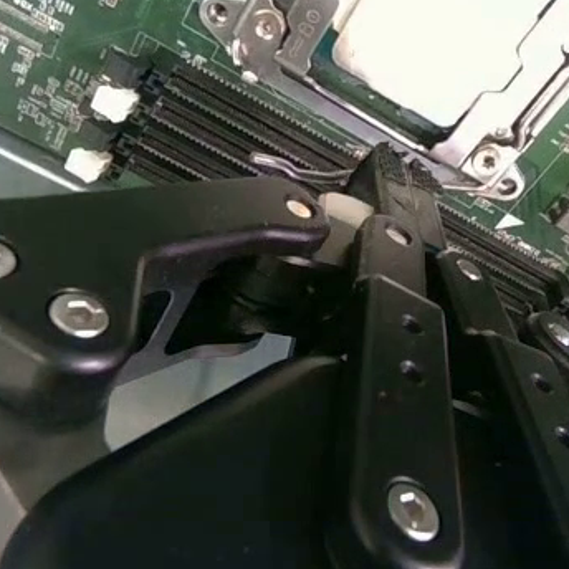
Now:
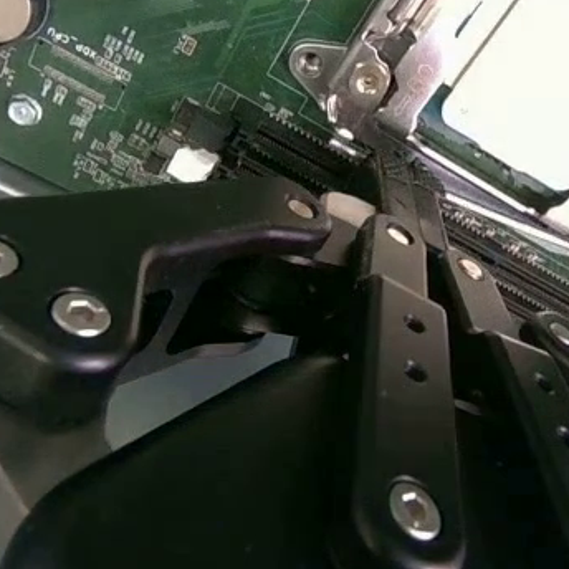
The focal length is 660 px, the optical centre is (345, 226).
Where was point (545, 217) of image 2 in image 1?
[433, 153]
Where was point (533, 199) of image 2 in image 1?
[423, 136]
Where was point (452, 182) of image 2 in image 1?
[349, 121]
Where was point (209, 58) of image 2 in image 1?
[130, 10]
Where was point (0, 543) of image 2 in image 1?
on the gripper
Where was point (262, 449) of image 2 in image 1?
on the gripper
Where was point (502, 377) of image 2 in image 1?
on the gripper
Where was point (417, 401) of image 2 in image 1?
on the gripper
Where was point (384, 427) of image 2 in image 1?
on the gripper
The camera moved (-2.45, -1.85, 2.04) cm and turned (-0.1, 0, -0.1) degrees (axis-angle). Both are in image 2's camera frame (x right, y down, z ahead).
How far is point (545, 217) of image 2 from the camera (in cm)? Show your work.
Match in image 1: (433, 153)
Lens distortion: small
Corrected for the turn = (433, 153) rotated by (0.1, 0, 0.1) degrees = (433, 152)
Parallax in x = 433 - 545 = -112 px
Pixels from centre = 433 - 345 = 88 px
Depth = (focal length * move right - pixels from centre * move ahead) / parallax = (660 * (-2.45) - 88 * 2.04) / (-112) = (-1617 - 179.52) / (-112) = -1796.52 / (-112) = 16.0 cm
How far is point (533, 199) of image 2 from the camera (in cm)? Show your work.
Match in image 1: (423, 136)
Lens distortion: small
Corrected for the turn = (423, 136) rotated by (0.1, 0, 0.1) degrees = (423, 135)
Parallax in x = 423 - 533 = -110 px
Pixels from centre = 423 - 345 = 78 px
Depth = (focal length * move right - pixels from centre * move ahead) / parallax = (660 * (-2.45) - 78 * 2.04) / (-110) = (-1617 - 159.12) / (-110) = -1776.12 / (-110) = 16.1 cm
